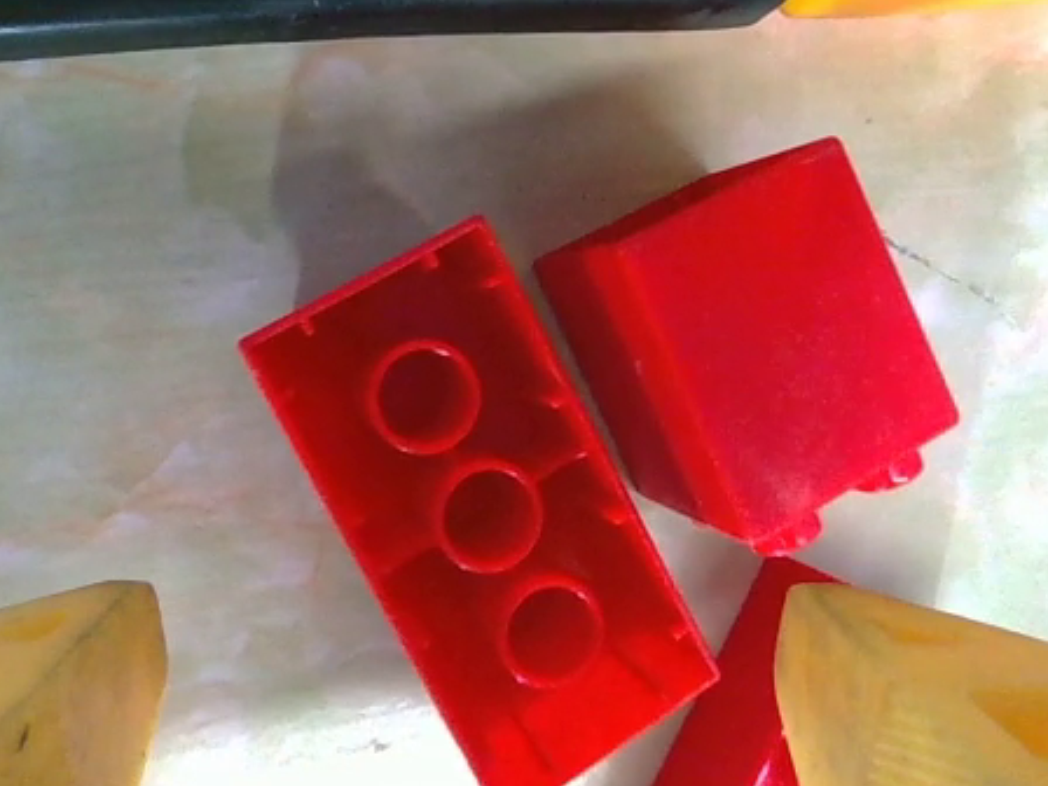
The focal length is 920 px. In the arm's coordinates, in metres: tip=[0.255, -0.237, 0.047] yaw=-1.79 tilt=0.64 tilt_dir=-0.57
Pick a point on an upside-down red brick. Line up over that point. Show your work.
Upside-down red brick: pixel (483, 511)
Going straight down, the gripper lands at: (443, 548)
Offset right in the image ≈ 0.004 m
Offset up in the image ≈ 0.003 m
Image right, in the arm's axes = (cos(yaw), sin(yaw)) = (cos(-1.79), sin(-1.79)) = (-0.217, -0.976)
Image up, in the arm's axes = (-sin(yaw), cos(yaw)) = (0.976, -0.217)
Move = offset right × image right + offset up × image up = 0.004 × (-0.217, -0.976) + 0.003 × (0.976, -0.217) = (0.002, -0.005) m
New position = tip + move = (0.255, -0.237) + (0.002, -0.005) = (0.257, -0.242) m
Distance to move = √(0.002² + (-0.005)²) = 0.005 m
Lined up to begin with (within 0.02 m)? 0.005 < 0.02, so yes
